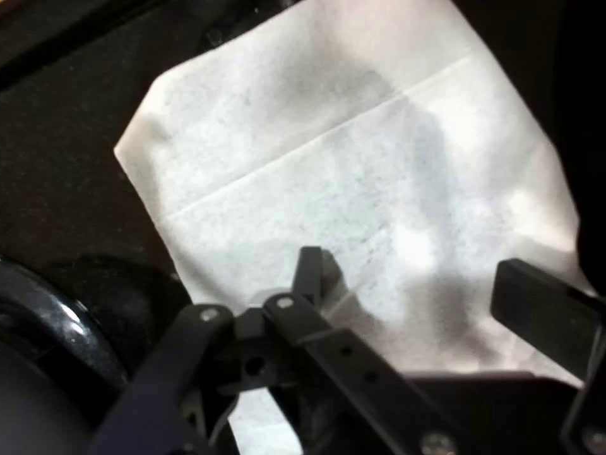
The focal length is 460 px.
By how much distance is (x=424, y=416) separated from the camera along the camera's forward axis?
71 mm

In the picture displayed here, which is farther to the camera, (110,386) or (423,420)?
(110,386)

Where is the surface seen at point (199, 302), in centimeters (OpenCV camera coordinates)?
(-3.8, 2.8, 17.4)

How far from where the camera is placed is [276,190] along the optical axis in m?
0.165

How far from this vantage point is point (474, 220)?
0.501 ft

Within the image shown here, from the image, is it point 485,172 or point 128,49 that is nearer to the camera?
point 485,172

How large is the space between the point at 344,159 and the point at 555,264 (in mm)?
79

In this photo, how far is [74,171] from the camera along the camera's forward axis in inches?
7.22

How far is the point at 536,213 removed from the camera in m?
0.148

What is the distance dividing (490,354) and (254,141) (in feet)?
0.364

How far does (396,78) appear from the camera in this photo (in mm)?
155

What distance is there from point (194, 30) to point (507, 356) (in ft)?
0.529

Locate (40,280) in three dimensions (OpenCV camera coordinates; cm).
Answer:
(-10.2, 2.1, 18.6)

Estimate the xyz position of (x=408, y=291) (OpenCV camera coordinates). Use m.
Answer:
(0.037, 0.022, 0.159)

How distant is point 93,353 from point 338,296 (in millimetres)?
98

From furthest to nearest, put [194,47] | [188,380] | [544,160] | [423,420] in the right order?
[194,47], [544,160], [188,380], [423,420]

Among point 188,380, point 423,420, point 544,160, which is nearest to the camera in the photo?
point 423,420

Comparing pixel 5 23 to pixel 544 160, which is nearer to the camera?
pixel 544 160

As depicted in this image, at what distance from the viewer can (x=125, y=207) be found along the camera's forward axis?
0.180 metres

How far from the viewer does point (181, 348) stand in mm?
101

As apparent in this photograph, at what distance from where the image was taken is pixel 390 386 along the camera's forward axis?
0.079 meters

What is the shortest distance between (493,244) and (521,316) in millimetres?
27

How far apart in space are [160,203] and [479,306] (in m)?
0.119
